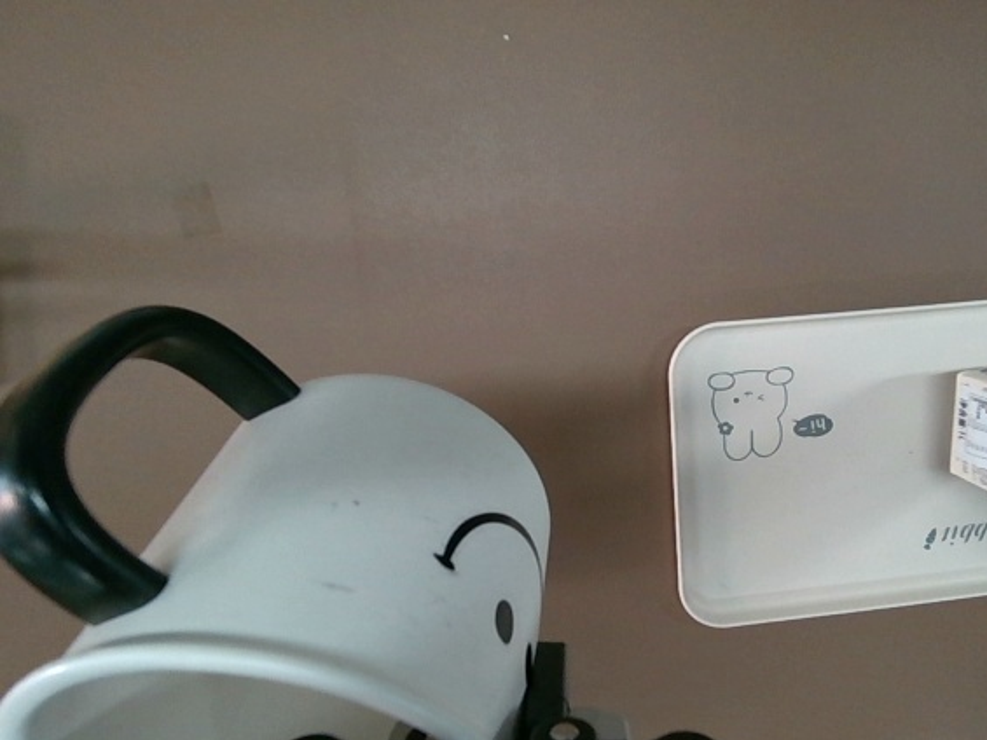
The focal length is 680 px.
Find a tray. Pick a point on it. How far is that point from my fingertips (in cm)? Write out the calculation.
Where the fingertips would meet: at (522, 681), depth ≈ 16.4 cm
Tray: at (821, 505), depth ≈ 48.2 cm
Forward = object depth - fingertip depth = 48.2 - 16.4 = 31.8 cm
Right of the fingertips ≈ 19.4 cm
Down from the fingertips ≈ -0.6 cm
Straight-line distance = √(forward² + right² + down²) = √(31.8² + 19.4² + (-0.6)²) = 37.3 cm
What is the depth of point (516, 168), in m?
0.42
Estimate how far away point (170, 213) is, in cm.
41.0
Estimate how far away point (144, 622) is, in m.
0.10
